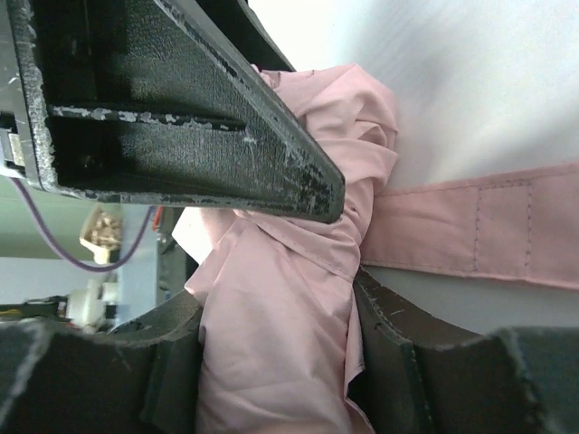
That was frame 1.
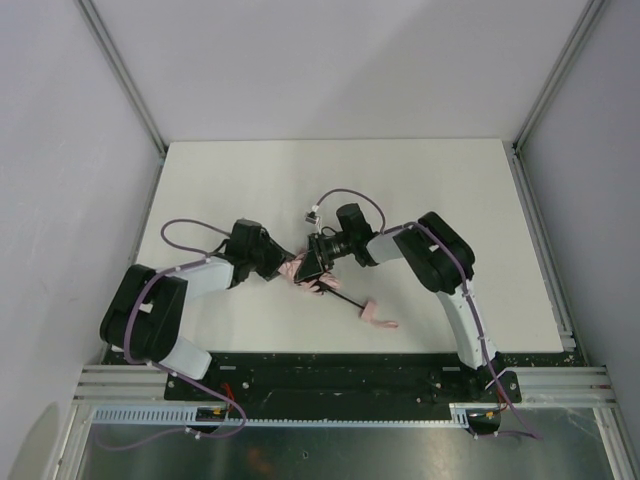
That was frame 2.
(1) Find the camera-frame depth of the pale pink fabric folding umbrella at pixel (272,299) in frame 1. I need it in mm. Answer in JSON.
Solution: {"answer_mm": 96}
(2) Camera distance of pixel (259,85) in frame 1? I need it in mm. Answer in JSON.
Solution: {"answer_mm": 100}
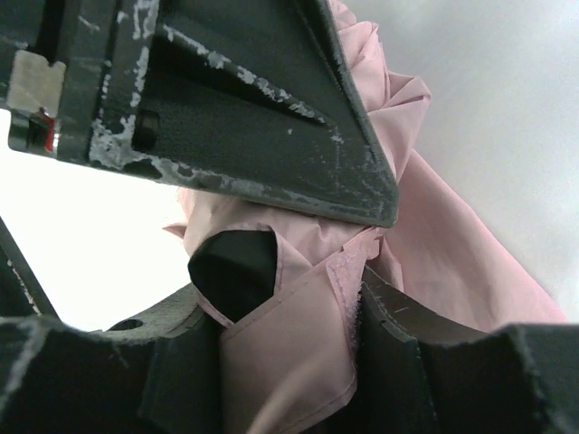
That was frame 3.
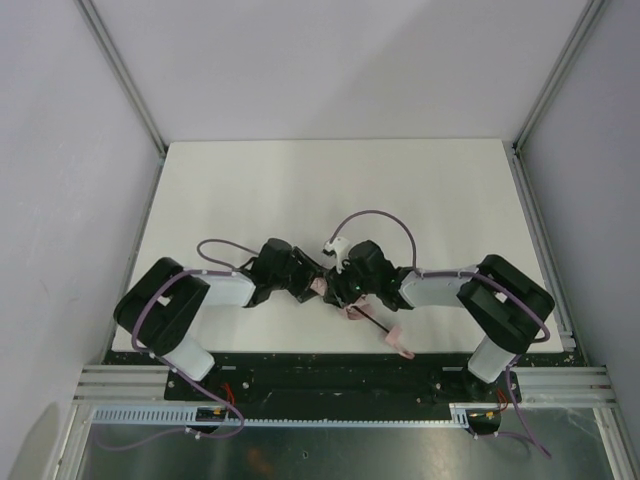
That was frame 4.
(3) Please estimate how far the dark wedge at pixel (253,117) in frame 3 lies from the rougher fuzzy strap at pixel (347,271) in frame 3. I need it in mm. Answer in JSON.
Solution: {"answer_mm": 51}
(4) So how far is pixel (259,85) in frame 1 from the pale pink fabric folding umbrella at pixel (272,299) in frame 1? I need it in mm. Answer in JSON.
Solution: {"answer_mm": 60}
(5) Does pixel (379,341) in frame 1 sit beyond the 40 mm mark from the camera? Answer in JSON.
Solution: {"answer": true}
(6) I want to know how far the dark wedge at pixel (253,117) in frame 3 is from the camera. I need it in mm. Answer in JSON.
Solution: {"answer_mm": 90}
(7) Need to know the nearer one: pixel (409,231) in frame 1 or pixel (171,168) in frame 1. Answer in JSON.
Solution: {"answer": "pixel (171,168) in frame 1"}
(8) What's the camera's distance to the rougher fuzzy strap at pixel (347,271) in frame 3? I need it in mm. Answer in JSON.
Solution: {"answer_mm": 103}
